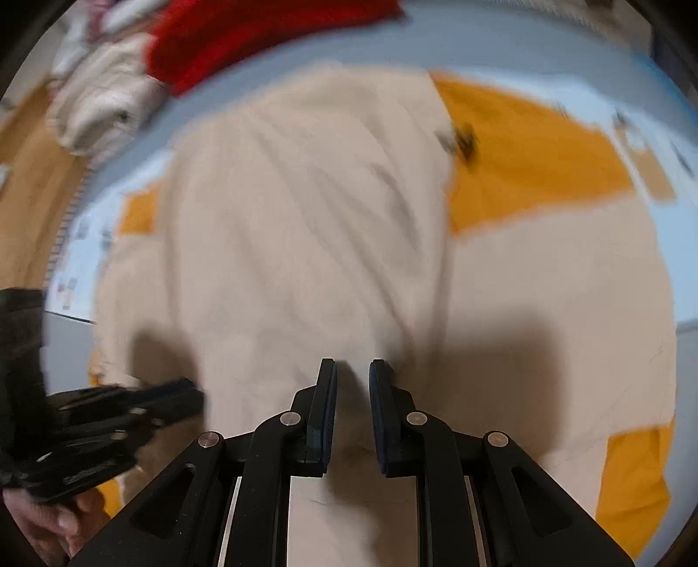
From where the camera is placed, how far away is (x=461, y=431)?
0.12m

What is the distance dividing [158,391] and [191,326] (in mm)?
61

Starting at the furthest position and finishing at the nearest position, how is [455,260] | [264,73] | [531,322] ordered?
1. [264,73]
2. [455,260]
3. [531,322]

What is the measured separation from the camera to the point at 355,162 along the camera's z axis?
0.532 ft

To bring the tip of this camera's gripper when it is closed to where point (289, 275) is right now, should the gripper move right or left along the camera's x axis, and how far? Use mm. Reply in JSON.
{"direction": "left", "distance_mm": 35}

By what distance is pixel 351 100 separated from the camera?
0.18 meters

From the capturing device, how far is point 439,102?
0.17m

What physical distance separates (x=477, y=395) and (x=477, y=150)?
0.17 metres

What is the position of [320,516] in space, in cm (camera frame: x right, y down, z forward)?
(-1.7, 13.1, 12.0)

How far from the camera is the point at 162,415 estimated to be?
0.392ft

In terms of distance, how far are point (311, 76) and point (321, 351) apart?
240mm

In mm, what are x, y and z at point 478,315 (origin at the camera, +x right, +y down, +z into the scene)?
(70, 11, 136)

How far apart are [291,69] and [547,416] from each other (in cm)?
52.1

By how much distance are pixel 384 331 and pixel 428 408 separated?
0.162 feet

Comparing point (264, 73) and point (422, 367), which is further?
point (264, 73)

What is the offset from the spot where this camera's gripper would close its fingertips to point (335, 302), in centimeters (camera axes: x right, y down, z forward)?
(-0.8, -3.4, 0.3)

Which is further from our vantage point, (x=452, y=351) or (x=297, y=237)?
(x=297, y=237)

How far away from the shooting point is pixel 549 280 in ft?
0.42

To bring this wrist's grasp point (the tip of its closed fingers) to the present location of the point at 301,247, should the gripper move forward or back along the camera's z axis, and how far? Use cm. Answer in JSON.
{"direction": "forward", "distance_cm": 2.4}

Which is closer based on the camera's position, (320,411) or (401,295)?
(320,411)

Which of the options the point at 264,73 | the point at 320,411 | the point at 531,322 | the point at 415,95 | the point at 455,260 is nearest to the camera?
the point at 320,411

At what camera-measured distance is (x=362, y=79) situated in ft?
0.58

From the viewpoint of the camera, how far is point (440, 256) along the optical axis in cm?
14.6

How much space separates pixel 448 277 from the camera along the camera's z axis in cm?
14.6

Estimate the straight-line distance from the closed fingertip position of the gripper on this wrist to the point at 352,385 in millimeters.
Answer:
9

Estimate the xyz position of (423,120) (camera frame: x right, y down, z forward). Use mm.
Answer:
(57, -137, 171)

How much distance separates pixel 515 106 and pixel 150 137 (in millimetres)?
696
